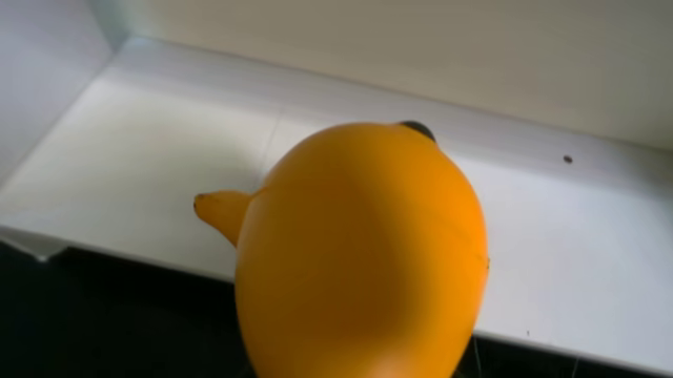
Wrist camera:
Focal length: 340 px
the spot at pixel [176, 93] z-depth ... 11 in
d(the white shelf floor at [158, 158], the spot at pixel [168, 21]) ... 5 in
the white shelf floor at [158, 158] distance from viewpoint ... 10 in
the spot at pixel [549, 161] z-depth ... 11 in
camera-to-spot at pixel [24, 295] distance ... 11 in
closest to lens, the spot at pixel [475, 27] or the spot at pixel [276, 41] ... the spot at pixel [475, 27]
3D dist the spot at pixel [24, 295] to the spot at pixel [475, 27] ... 16 in
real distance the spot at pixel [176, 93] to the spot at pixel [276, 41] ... 4 in
